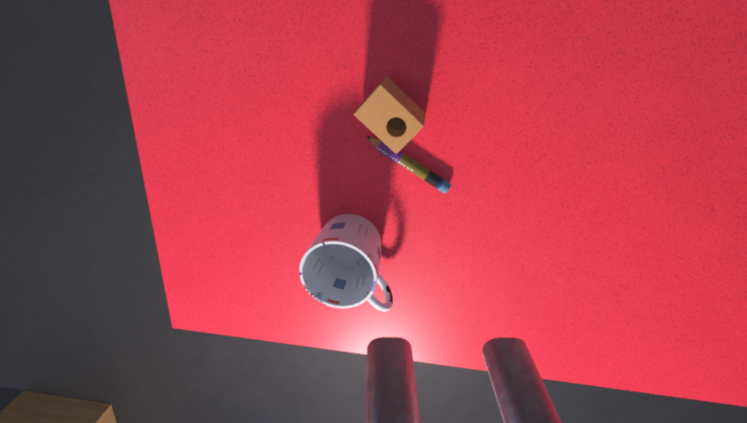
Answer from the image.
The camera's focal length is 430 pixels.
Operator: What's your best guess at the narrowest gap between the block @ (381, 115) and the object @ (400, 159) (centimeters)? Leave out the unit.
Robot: 1.0
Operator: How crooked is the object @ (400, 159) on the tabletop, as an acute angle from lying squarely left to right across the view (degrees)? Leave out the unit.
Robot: 32
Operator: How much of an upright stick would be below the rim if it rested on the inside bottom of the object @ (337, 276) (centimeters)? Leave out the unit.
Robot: 8.1
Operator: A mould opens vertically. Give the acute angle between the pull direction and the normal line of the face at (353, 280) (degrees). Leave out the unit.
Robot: 86
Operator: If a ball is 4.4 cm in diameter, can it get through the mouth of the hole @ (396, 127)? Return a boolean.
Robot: False
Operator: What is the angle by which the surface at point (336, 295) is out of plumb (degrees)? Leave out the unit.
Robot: 2
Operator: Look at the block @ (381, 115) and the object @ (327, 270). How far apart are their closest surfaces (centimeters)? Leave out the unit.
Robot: 10.8
